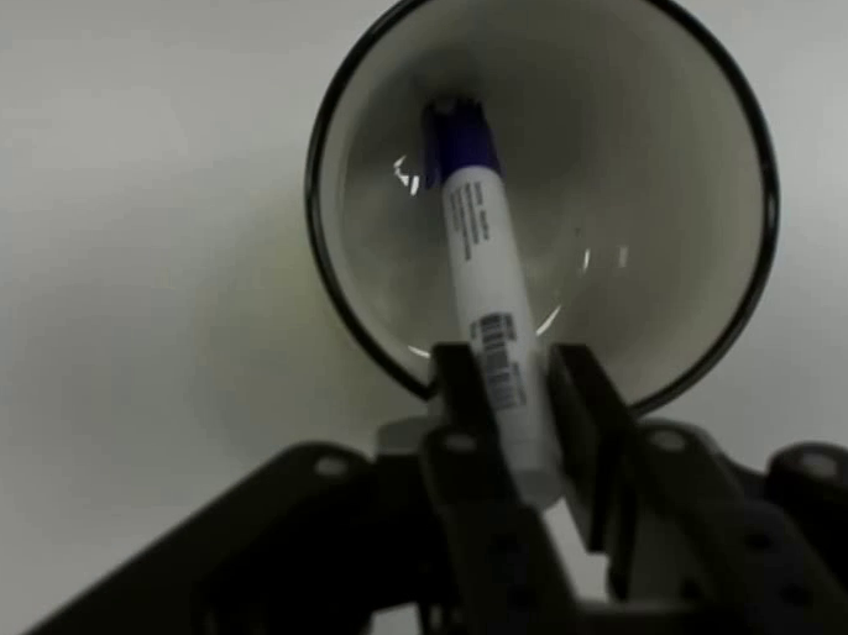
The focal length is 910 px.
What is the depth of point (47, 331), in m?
0.253
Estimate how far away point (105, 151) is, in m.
0.258
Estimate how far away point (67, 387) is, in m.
0.253
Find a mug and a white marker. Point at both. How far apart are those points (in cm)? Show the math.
Mug: pixel (543, 35), depth ≈ 20.2 cm
White marker: pixel (482, 251), depth ≈ 18.8 cm
Offset across the image ≈ 5.1 cm
Depth offset = 20.2 - 18.8 = 1.4 cm
Distance = √(offset across the image² + depth offset²) = √(5.1² + 1.4²) = 5.3 cm
